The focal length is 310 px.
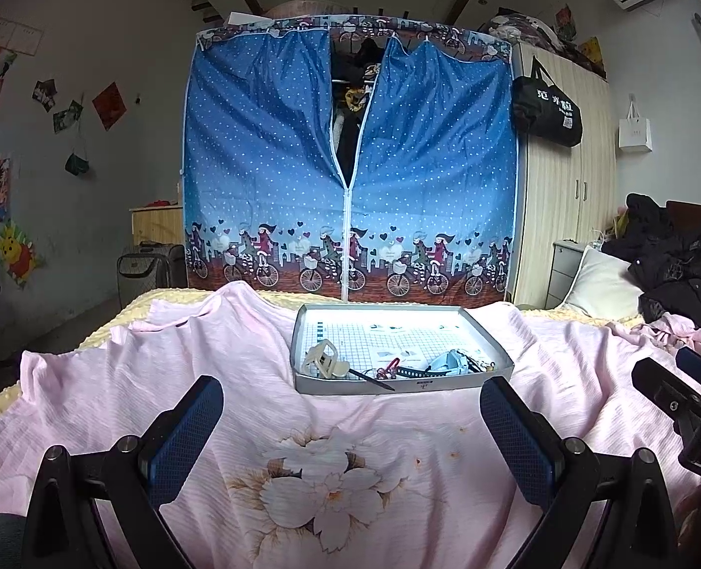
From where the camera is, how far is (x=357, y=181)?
3.925 feet

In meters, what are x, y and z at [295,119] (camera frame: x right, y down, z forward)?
(-0.223, -0.681, 1.117)

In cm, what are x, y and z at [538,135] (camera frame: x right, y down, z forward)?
(85.4, -68.3, 107.3)

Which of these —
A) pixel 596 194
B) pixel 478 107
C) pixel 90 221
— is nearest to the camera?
pixel 478 107

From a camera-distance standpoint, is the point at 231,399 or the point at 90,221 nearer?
the point at 231,399

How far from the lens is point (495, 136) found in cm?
112.3

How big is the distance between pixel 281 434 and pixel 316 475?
3.52 inches

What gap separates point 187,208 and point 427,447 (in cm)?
137.0

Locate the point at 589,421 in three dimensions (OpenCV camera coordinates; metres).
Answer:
(0.336, 0.190, 0.298)

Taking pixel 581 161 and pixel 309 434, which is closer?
pixel 309 434

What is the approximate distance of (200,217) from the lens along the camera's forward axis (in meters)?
1.236

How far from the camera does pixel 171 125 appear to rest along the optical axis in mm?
2109

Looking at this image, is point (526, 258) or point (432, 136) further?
point (526, 258)

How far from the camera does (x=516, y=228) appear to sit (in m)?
1.292

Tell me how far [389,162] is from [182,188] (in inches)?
36.90

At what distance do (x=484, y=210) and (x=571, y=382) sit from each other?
95.8 cm

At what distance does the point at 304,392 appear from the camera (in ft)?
1.308

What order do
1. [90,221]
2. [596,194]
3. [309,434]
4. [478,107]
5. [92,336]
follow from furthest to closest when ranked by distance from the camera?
[90,221]
[596,194]
[478,107]
[92,336]
[309,434]

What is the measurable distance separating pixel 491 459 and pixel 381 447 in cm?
12.2

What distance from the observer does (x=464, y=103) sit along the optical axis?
1.089 metres

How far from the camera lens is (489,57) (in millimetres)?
1056

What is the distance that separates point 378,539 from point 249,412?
208 millimetres

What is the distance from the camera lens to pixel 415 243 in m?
1.228
